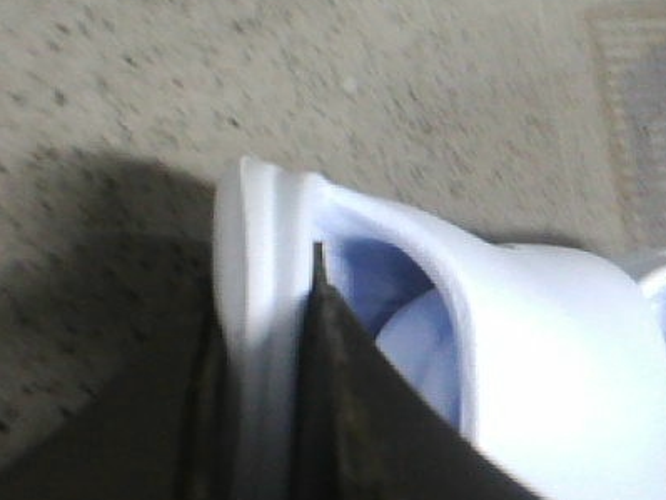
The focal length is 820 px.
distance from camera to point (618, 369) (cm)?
Looks like 19.0 cm.
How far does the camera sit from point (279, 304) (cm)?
It's 11.7 cm away.
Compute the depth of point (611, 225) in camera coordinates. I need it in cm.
The camera is 39.1 cm from point (611, 225).
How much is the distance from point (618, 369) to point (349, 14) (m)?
It comes to 0.123 m.
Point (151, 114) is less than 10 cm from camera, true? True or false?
False.
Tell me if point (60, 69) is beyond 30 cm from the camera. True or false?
False.
